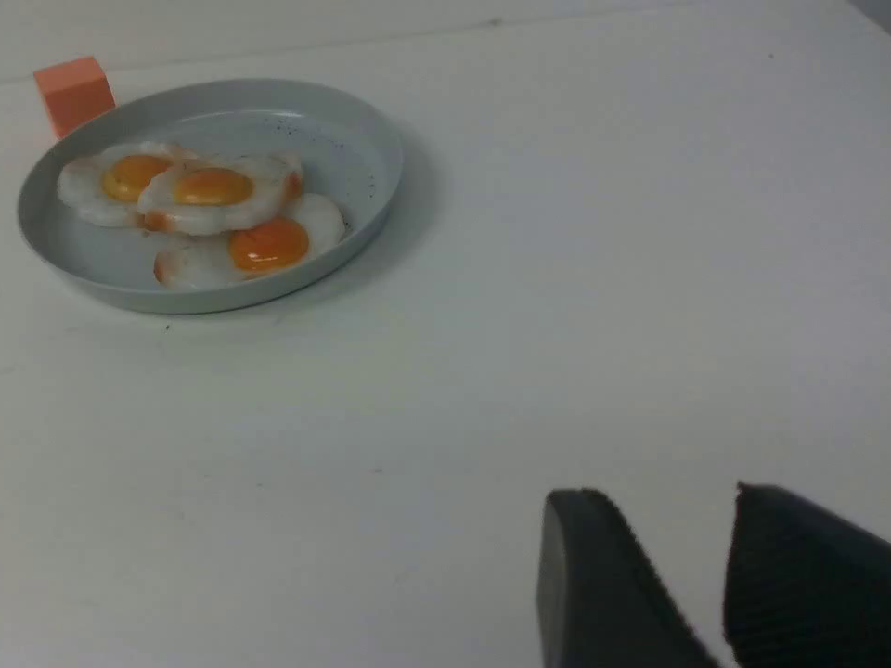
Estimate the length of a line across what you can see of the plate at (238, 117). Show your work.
Actual size ≈ 18.6 cm
Edge pixels: (23, 234), (402, 159)
Apparent size = √((402 - 23)² + (234 - 159)²) = 386 px
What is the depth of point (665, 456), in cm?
28.9
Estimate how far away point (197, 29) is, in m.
0.54
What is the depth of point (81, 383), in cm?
34.2
